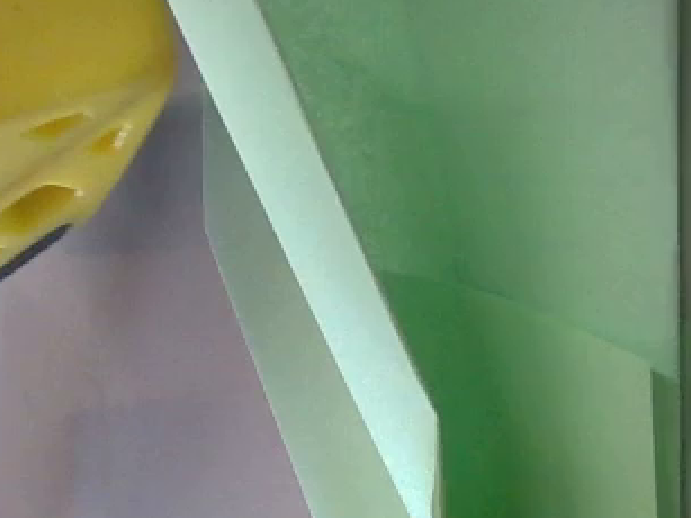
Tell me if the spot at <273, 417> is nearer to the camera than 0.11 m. No
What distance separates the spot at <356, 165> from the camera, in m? 0.099 m
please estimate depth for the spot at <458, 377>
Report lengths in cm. 9.3 cm
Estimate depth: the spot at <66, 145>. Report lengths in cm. 9.7 cm
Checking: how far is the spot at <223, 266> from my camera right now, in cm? 15.0 cm
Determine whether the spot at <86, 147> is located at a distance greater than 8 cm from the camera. Yes
